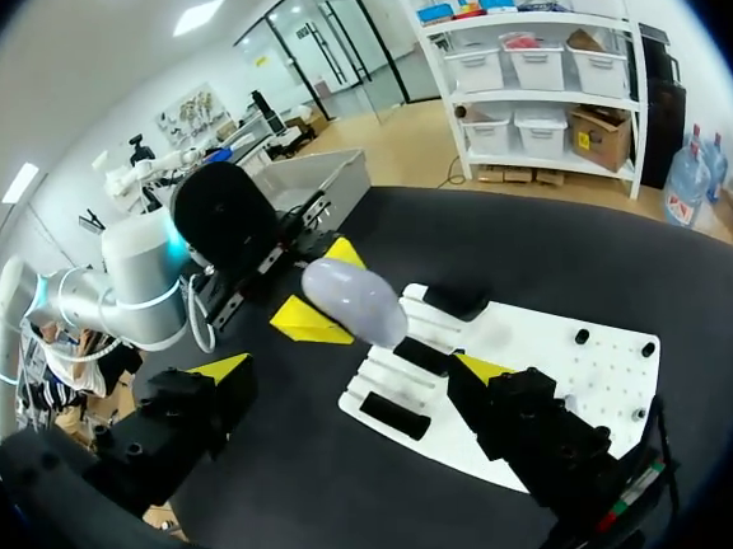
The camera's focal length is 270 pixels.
How far is the case at (x=353, y=299) located from the spot at (x=297, y=320)? About 3.8 centimetres.
Would you say the spot at (x=336, y=248) or the case at (x=353, y=299) is farther from the camera? The spot at (x=336, y=248).
What distance separates the spot at (x=314, y=472) from the camera? About 21.0 centimetres.
Could you estimate how far the spot at (x=540, y=149) is from the camera? About 115.8 centimetres.
